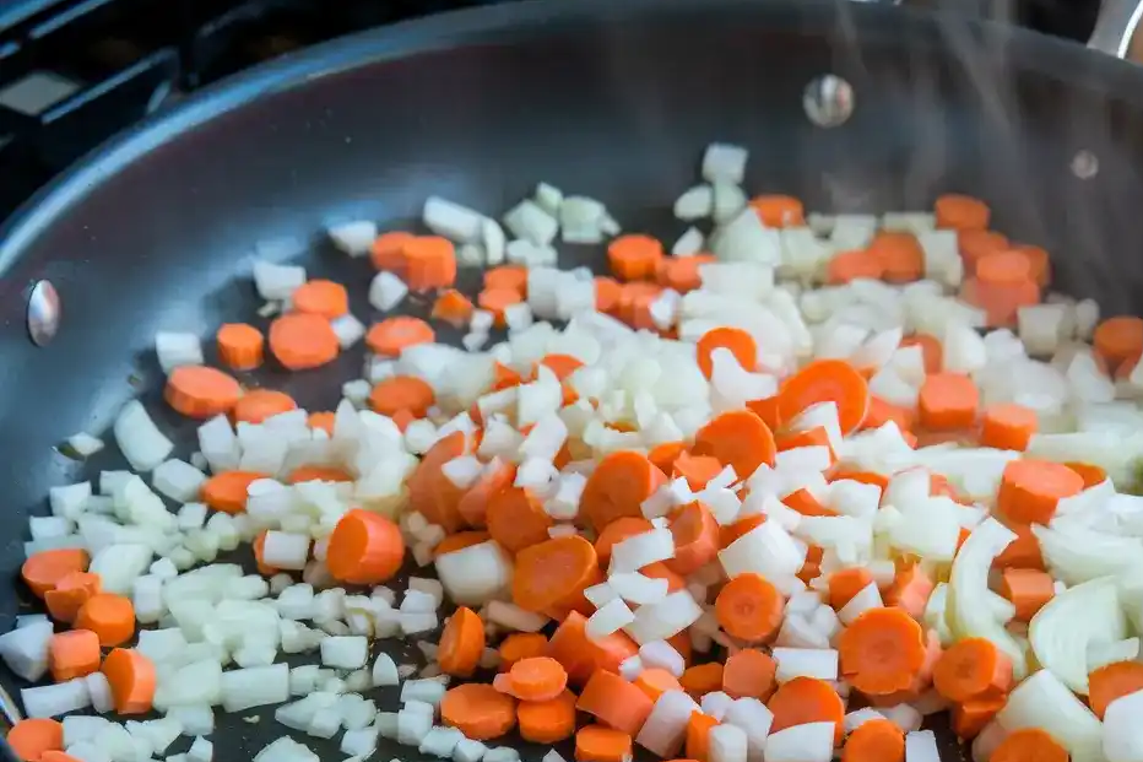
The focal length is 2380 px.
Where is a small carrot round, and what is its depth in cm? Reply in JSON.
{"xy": [827, 389], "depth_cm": 56.6}
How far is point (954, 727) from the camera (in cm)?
51.4
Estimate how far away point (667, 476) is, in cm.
54.7
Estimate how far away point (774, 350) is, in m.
0.593
